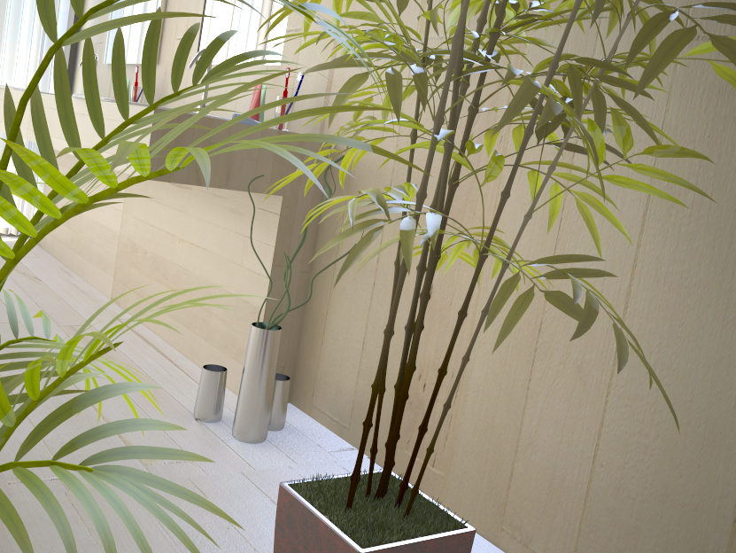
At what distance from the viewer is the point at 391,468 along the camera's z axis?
1136mm

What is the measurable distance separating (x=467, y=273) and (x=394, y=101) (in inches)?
35.3

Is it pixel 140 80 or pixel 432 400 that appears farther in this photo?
pixel 140 80

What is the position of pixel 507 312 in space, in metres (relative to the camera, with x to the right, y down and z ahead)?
(0.29, 0.07, 1.66)

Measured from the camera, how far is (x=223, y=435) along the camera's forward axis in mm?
1973

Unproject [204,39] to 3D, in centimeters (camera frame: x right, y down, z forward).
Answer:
(-62, -90, 291)

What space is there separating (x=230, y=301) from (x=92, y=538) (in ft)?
3.36

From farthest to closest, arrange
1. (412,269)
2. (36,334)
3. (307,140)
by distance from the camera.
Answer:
(36,334) > (412,269) > (307,140)

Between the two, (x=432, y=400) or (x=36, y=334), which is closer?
(x=432, y=400)

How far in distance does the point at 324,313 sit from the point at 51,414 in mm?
1506

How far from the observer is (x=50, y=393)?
715 mm

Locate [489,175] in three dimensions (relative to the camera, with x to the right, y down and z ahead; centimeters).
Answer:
(16, -13, 102)

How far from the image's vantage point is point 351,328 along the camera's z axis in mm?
2087

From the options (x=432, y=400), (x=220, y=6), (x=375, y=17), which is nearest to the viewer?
(x=375, y=17)

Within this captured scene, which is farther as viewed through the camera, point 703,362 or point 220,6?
point 220,6

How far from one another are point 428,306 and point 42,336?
1.37 m

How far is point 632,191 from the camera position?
143 centimetres

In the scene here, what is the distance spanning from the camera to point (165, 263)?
9.01ft

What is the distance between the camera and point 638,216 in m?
1.42

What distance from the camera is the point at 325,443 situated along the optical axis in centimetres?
204

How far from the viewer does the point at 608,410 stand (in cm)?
146

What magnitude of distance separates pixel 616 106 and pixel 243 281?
122 centimetres

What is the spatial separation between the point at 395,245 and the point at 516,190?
0.40 metres
